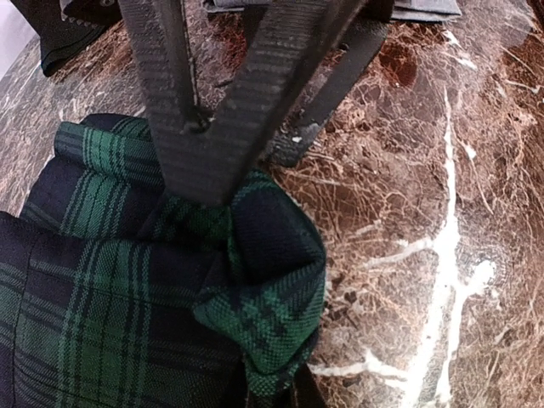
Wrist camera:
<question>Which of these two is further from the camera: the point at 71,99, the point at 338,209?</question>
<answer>the point at 71,99</answer>
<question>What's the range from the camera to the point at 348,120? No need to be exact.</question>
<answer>6 in</answer>
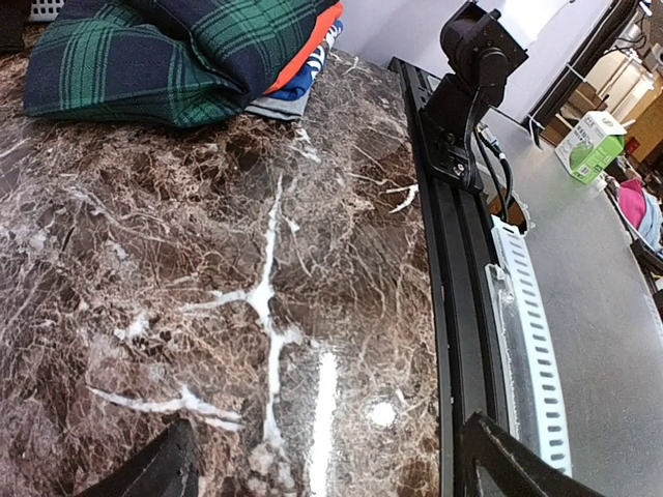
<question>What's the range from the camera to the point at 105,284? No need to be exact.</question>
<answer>6 in</answer>
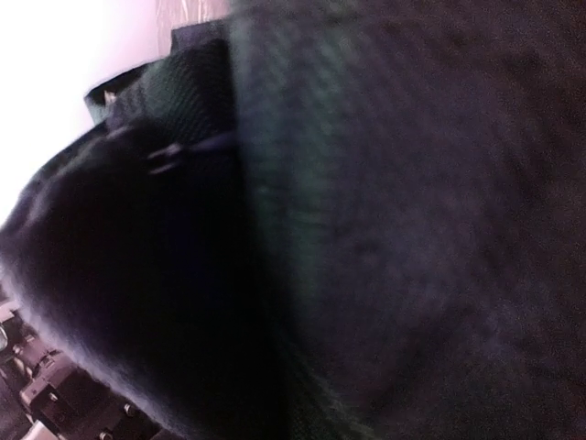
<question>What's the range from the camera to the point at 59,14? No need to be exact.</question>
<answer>16 in</answer>
